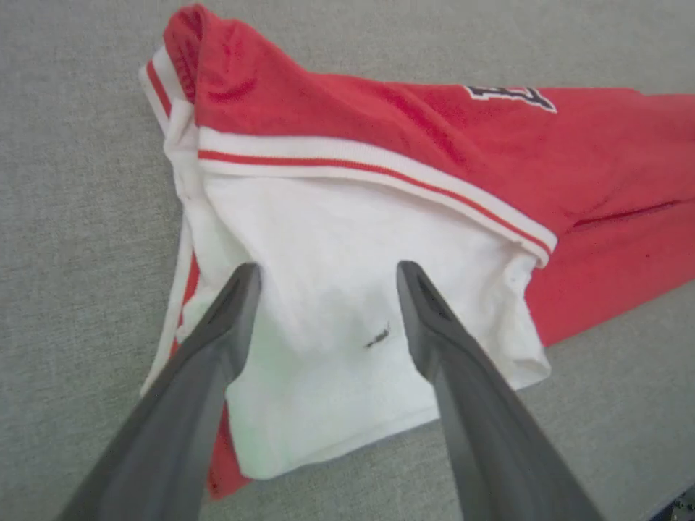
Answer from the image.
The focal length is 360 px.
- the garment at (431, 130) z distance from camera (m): 0.163
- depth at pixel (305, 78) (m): 0.139
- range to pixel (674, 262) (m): 0.207
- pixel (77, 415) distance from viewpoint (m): 0.110
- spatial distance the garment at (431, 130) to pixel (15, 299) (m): 0.182
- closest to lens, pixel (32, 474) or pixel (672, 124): pixel (32, 474)
